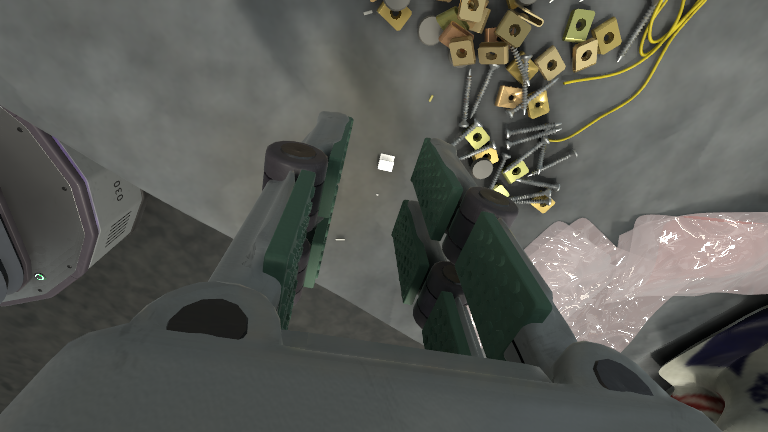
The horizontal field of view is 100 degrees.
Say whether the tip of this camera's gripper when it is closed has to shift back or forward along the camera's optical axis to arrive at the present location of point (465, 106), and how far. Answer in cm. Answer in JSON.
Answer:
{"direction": "forward", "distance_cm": 6.9}

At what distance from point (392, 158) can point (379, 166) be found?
10mm

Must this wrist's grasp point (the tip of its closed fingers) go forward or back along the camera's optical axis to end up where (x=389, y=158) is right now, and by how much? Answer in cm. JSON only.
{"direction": "forward", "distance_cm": 8.7}

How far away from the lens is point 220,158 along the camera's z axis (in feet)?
0.699

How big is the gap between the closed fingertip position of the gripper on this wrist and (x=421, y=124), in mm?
98

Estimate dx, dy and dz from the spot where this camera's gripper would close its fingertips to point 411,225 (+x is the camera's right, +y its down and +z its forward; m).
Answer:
(0.015, 0.010, 0.002)

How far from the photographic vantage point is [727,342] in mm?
301

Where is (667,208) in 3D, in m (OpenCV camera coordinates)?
(0.213, -0.006, 0.246)

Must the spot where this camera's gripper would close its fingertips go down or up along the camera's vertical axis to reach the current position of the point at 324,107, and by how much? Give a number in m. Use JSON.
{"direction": "up", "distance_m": 0.060}

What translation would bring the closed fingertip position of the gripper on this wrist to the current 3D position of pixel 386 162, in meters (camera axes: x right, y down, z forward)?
(0.005, -0.029, 0.085)

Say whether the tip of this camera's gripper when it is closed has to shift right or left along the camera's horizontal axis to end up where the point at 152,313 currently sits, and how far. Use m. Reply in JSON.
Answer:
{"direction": "left", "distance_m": 0.022}

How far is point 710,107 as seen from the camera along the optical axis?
208 millimetres

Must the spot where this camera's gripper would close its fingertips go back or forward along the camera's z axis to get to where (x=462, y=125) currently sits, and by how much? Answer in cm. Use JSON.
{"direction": "forward", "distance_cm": 7.3}

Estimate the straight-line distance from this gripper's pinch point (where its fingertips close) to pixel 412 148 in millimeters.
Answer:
96

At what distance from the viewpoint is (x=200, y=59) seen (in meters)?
0.183

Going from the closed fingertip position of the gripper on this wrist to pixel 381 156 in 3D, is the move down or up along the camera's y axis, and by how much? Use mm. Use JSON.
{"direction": "up", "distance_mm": 33}

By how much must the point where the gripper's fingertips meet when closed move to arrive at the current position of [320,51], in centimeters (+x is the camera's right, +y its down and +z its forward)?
(-3.2, -8.7, 5.5)

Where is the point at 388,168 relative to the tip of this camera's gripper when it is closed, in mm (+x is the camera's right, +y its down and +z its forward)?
(6, -26, 87)
